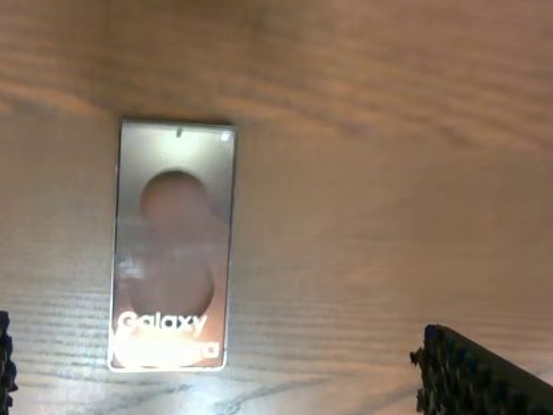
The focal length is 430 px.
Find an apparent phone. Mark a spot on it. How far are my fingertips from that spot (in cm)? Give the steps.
Where the fingertips would meet: pixel (223, 349), depth ≈ 9.5 cm
Apparent phone: pixel (178, 155), depth ≈ 28.4 cm
Ahead = object depth - fingertip depth = 28.4 - 9.5 = 18.9 cm
Right of the fingertips ≈ -3.2 cm
Down from the fingertips ≈ -6.1 cm
Distance = sqrt(ahead^2 + right^2 + down^2) = sqrt(18.9^2 + (-3.2)^2 + (-6.1)^2) = 20.1 cm
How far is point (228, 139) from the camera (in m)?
0.29
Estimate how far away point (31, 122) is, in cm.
27.5
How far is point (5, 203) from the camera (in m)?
0.27
